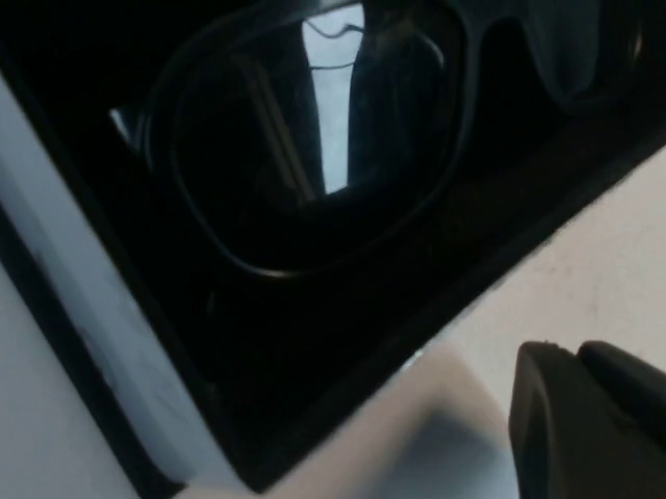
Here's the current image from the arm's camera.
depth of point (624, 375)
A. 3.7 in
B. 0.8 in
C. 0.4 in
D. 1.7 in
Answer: A. 3.7 in
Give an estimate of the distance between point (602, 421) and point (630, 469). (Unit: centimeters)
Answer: 1.6 cm
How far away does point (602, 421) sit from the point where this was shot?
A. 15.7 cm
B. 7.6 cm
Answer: B. 7.6 cm
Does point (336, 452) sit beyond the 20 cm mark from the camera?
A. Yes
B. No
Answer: B. No
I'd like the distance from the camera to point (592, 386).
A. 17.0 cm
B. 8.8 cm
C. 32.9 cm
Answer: B. 8.8 cm
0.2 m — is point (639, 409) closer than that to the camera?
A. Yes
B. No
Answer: A. Yes
